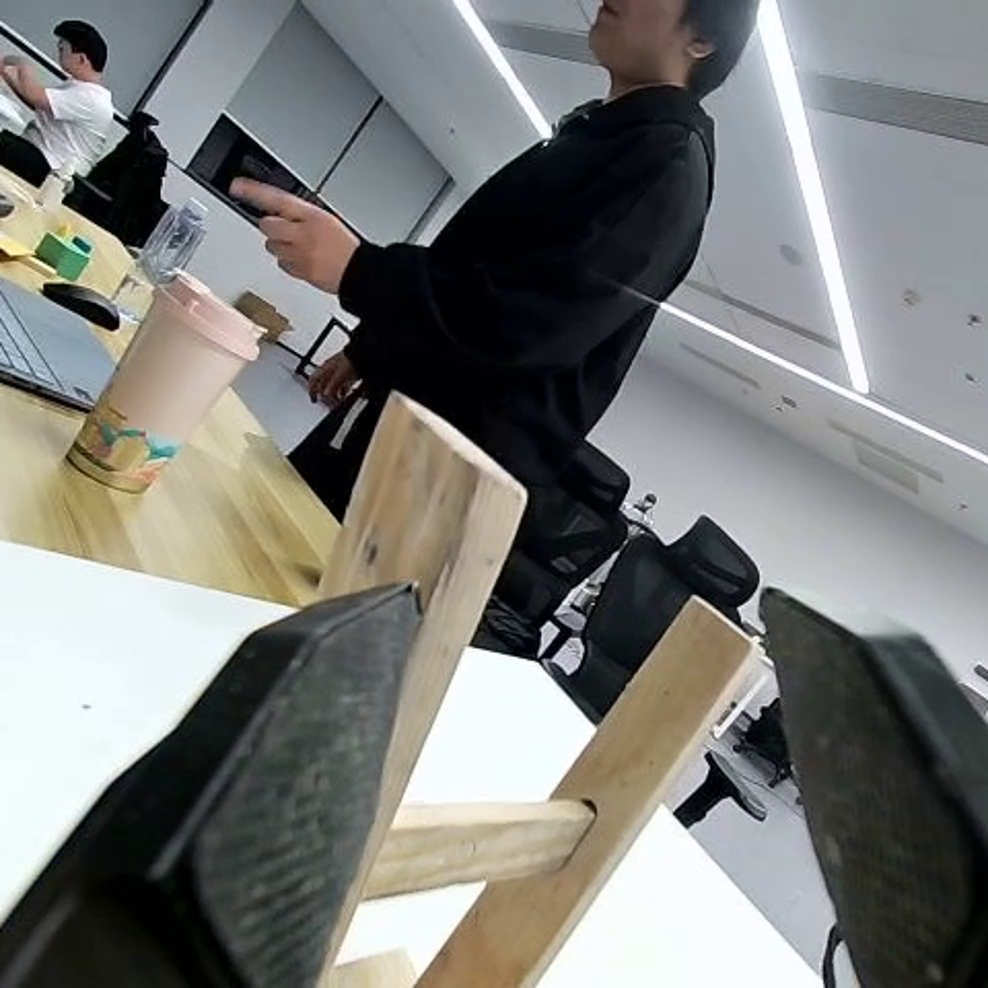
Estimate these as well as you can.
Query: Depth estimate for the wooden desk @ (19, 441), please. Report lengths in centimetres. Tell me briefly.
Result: The distance between the lens and the wooden desk @ (19, 441) is 51.6 centimetres.
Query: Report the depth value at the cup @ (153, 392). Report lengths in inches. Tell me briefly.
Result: The camera sees the cup @ (153, 392) at a depth of 21.3 inches.
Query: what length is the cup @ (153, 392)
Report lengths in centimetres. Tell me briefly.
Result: End to end, the cup @ (153, 392) spans about 19.0 centimetres.
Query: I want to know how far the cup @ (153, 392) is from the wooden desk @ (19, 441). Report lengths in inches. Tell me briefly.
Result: The segment joining the cup @ (153, 392) and the wooden desk @ (19, 441) has a length of 4.3 inches.
